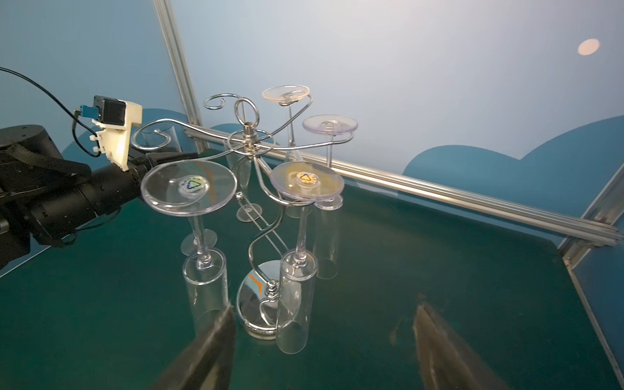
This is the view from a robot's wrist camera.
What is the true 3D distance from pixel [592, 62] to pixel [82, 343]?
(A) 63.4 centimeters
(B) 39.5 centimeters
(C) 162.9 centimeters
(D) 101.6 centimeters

D

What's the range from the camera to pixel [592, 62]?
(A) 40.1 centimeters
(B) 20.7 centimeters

A

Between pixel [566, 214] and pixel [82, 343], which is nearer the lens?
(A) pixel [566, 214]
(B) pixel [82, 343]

B

